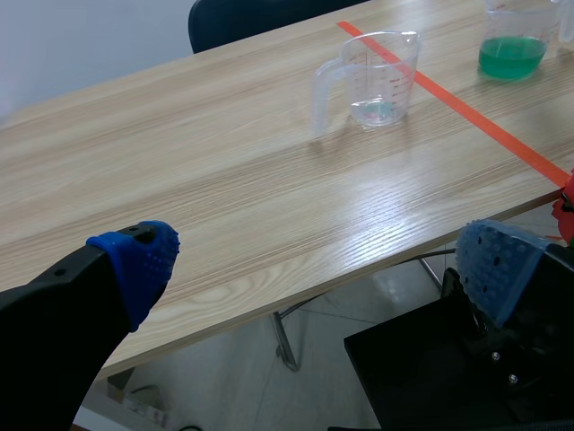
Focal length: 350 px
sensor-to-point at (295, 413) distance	91.0 centimetres
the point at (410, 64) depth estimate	38.4 centimetres
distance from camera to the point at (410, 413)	42.9 centimetres
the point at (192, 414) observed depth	95.2 centimetres
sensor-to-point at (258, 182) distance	41.0 centimetres
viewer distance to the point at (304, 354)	100.7 centimetres
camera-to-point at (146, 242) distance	9.7 centimetres
